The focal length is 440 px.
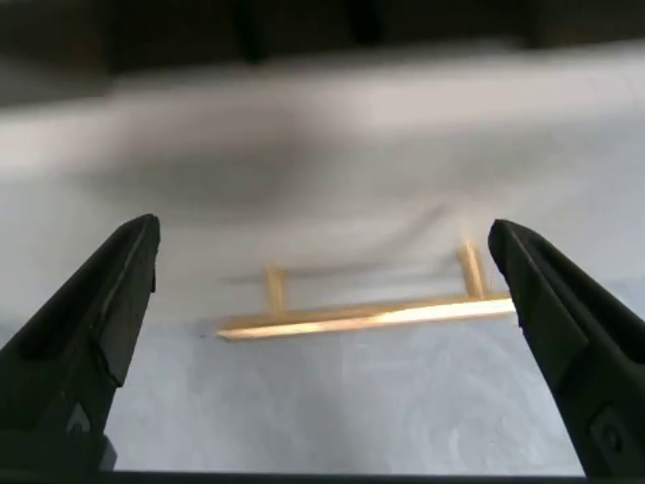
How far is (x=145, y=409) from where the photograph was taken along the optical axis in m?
0.56

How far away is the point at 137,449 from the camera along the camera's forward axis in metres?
0.55

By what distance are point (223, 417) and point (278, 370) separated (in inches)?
3.61

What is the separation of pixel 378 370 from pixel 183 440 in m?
0.27

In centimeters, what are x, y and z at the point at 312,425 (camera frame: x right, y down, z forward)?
(-1.3, 23.3, 55.6)

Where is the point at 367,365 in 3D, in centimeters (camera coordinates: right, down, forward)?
(5.8, 16.1, 57.9)

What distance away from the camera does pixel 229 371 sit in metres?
0.57

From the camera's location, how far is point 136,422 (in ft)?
1.83

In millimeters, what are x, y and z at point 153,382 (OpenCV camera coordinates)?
(-226, 188, 572)

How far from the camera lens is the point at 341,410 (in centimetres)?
56.2

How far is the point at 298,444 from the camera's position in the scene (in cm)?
54.8

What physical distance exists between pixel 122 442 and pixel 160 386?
0.08m

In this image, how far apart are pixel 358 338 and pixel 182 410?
0.25 m

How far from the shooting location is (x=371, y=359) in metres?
0.58

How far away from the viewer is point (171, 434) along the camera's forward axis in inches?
21.68

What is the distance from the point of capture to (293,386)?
56.9 centimetres
